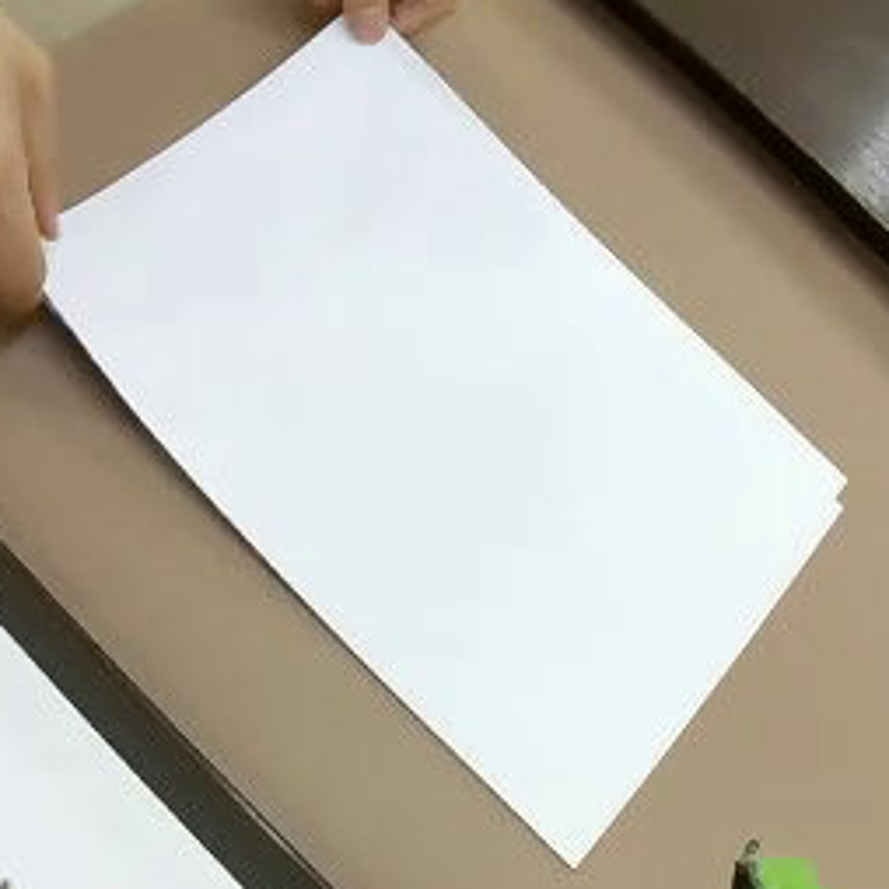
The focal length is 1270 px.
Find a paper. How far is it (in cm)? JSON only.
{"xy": [530, 495], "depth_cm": 48.7}
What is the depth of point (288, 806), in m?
0.416
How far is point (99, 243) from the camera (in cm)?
48.1
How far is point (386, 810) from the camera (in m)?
0.425
